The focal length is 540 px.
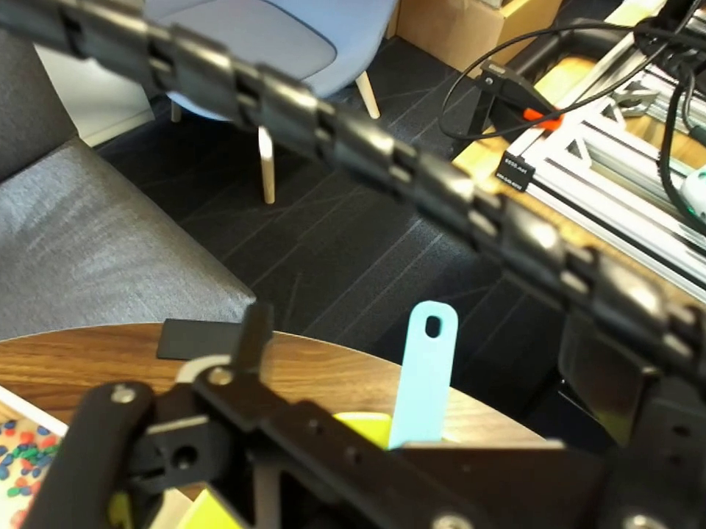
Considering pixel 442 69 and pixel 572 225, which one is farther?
pixel 442 69

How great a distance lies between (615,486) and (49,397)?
0.32m

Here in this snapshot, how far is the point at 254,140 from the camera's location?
1.84 m

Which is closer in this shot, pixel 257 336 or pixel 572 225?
pixel 257 336

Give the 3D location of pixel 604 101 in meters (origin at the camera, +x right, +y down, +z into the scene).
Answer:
(0.282, -0.185, 0.633)

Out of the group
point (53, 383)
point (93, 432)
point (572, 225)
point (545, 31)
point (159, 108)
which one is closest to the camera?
point (93, 432)

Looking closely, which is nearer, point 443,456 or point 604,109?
point 443,456

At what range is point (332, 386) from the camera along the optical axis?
0.33m

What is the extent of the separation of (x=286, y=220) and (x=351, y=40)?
55.3cm

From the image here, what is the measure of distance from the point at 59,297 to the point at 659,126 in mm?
1033

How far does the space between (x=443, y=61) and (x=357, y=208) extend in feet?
2.67

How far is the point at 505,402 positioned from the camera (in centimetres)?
137.6

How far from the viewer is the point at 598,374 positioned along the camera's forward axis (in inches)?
5.69

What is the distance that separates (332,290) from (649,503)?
4.845 ft

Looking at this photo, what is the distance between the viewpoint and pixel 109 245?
1.11 m

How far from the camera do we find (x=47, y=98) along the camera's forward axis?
119.9 cm

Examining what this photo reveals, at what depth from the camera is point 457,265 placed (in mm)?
1604

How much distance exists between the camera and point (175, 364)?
0.33 m

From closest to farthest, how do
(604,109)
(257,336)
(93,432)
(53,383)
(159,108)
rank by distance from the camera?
(93,432), (257,336), (53,383), (604,109), (159,108)

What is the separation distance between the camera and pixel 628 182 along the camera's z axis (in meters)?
0.58

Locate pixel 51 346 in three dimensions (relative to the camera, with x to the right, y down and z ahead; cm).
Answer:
(-19.0, 5.2, 32.7)

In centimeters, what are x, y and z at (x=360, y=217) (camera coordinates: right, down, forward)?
(2.2, -14.9, 169.4)

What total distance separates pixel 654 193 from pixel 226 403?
57.8cm
